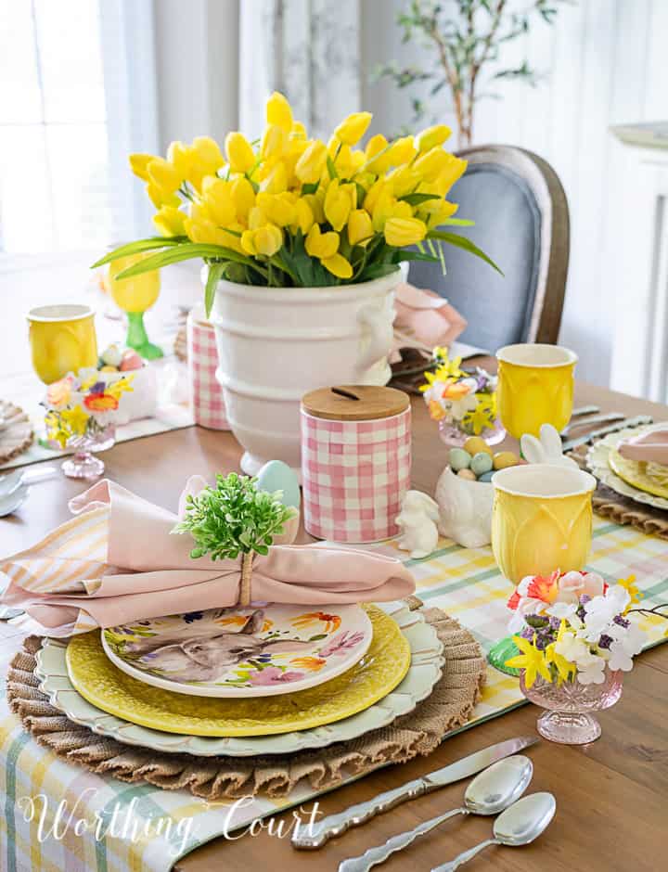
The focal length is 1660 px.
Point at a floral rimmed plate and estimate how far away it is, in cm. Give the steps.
Location: (275, 742)
Endpoints: (69, 717), (436, 681)
Apparent size = sqrt((436 - 69)^2 + (717 - 681)^2) = 369 px
Actual size ≈ 28.4 cm
Depth = focal length * actual size / apparent size = 1660 * 28.4 / 369 = 127.8 cm
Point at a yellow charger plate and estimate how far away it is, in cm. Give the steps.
Location: (241, 711)
Endpoints: (85, 698), (400, 681)
Apparent size = sqrt((400 - 85)^2 + (698 - 681)^2) = 315 px
Actual size ≈ 24.8 cm
Depth = focal length * actual size / apparent size = 1660 * 24.8 / 315 = 130.7 cm
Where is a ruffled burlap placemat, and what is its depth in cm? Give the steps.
Location: (260, 770)
Endpoints: (41, 744), (468, 718)
Apparent size = sqrt((468 - 41)^2 + (744 - 718)^2) = 428 px
Actual size ≈ 32.3 cm
Depth = focal length * actual size / apparent size = 1660 * 32.3 / 428 = 125.3 cm
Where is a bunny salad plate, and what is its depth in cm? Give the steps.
Location: (241, 648)
Endpoints: (108, 656), (369, 641)
Apparent size = sqrt((369 - 108)^2 + (656 - 641)^2) = 261 px
Actual size ≈ 21.4 cm
Depth = focal length * actual size / apparent size = 1660 * 21.4 / 261 = 136.1 cm
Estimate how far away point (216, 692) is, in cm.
127.6
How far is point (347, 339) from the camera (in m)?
1.807
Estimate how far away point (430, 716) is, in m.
1.294
